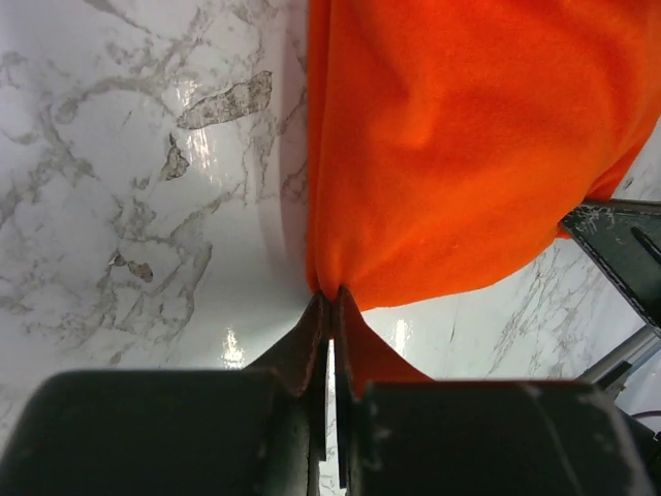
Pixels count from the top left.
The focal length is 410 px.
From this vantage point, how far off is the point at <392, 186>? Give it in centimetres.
13.2 centimetres
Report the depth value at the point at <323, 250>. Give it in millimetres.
135 millimetres
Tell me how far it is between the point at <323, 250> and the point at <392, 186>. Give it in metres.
0.031 metres
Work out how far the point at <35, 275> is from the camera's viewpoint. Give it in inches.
3.7 inches
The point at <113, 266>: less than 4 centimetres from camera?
no
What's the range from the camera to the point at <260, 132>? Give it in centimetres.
11.1 centimetres
